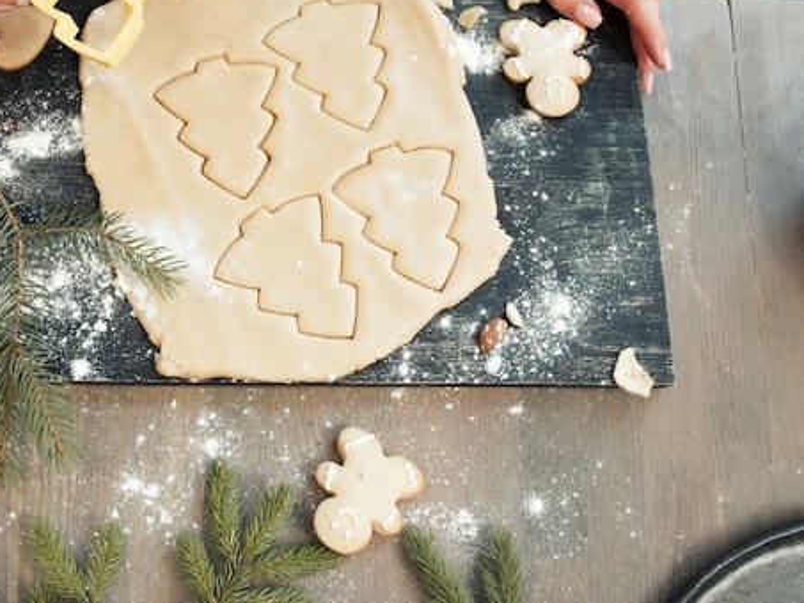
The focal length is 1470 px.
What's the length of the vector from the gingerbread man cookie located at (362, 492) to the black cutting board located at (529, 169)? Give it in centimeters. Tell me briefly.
Roughly 23.9 cm in a straight line.
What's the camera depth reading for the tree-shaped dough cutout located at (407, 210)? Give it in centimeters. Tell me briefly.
Approximately 93.8 cm.
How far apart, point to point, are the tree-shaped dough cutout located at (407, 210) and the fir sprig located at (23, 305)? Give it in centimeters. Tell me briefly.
About 24.9 cm, straight-line.
